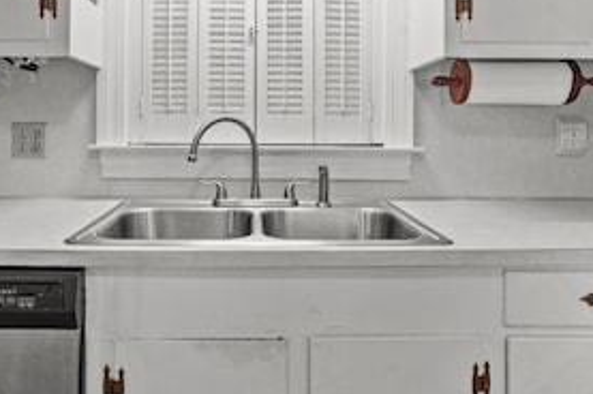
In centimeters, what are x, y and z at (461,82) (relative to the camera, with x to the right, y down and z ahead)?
(48, -34, 235)

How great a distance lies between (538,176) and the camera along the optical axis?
2605 millimetres

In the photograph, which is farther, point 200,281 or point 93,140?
point 93,140

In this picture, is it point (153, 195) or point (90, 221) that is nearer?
point (90, 221)

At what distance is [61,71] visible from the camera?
2494 millimetres

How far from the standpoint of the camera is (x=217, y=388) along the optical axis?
1761 mm

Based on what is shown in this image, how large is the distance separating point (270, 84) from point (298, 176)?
31 centimetres

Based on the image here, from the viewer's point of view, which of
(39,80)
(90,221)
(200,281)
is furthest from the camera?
(39,80)

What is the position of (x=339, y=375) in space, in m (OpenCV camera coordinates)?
(0.09, 0.38, 1.78)

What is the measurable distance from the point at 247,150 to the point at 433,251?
937 millimetres

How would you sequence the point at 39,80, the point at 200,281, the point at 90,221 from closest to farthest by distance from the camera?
the point at 200,281, the point at 90,221, the point at 39,80

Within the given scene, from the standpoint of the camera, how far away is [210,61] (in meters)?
2.53

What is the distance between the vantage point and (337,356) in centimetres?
177

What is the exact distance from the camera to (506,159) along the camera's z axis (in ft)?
8.53

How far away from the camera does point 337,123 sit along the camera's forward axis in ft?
8.45

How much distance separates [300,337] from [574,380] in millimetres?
602

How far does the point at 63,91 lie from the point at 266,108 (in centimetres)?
66

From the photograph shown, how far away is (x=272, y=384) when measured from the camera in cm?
177

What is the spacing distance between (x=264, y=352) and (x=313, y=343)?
0.11 m

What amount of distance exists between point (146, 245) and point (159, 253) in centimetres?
5

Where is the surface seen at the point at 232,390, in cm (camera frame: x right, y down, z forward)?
(-14, 41, 176)

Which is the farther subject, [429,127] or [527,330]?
[429,127]

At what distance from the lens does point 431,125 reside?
2.58m
